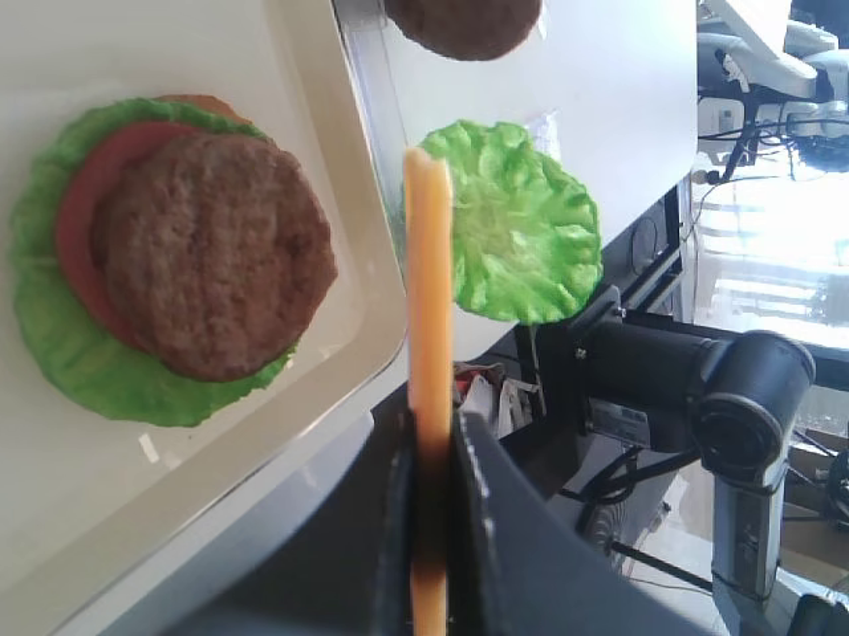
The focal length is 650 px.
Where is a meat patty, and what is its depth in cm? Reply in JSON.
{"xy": [216, 255], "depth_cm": 22.9}
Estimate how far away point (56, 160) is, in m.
0.20
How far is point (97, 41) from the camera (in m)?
0.23
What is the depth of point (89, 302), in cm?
21.3
